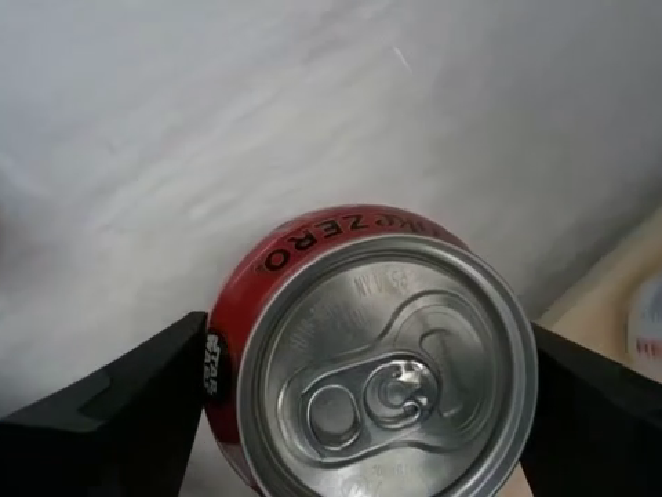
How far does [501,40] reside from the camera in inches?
9.63

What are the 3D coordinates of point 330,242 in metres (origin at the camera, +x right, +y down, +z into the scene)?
(0.000, -0.001, 0.078)

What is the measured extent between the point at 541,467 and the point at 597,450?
1.6cm

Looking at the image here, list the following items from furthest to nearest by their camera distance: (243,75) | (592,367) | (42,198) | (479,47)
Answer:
1. (479,47)
2. (243,75)
3. (42,198)
4. (592,367)

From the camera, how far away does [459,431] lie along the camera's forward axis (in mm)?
79

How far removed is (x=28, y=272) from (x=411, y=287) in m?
0.184

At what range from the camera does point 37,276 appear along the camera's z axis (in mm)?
189

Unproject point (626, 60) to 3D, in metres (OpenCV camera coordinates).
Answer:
(0.166, -0.106, 0.262)

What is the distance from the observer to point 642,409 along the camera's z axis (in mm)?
64

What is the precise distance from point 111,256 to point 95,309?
2.5 centimetres

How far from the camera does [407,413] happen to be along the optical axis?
7.8cm

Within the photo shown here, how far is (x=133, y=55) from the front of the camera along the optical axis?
0.200 metres

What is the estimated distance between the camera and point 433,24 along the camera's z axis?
236 mm

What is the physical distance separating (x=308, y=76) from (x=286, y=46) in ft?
0.059

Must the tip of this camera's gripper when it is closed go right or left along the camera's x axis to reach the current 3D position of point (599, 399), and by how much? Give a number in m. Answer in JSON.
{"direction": "right", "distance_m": 0.038}

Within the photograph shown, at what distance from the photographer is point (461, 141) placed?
23.8 centimetres

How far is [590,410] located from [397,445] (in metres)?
0.030

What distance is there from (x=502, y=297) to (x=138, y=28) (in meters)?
0.203

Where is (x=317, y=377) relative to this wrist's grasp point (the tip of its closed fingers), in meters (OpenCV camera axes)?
(-0.004, 0.002, -0.035)

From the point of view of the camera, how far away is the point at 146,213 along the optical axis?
0.657ft

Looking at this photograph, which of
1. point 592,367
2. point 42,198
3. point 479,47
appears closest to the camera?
point 592,367

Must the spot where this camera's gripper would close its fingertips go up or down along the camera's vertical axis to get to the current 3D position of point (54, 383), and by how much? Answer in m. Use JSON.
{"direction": "down", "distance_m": 0.040}

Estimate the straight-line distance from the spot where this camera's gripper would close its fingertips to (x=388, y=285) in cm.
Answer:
3.6

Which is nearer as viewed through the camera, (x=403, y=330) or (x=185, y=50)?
(x=403, y=330)

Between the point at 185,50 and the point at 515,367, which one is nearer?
the point at 515,367

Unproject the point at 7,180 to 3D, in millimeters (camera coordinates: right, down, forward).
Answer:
(-144, -30, 187)

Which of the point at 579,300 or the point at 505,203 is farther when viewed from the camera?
the point at 505,203
